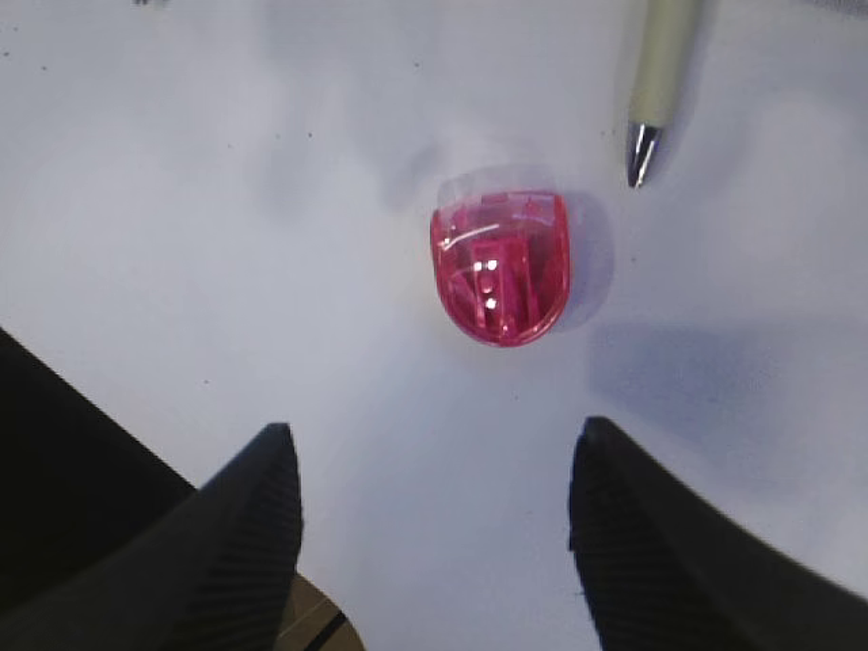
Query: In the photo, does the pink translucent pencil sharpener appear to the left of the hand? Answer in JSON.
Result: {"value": false}
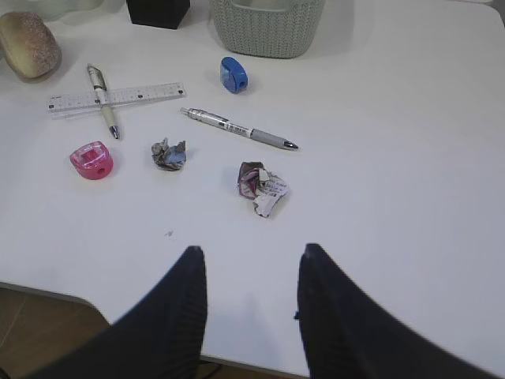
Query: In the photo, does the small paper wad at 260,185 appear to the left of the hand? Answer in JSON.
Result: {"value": false}
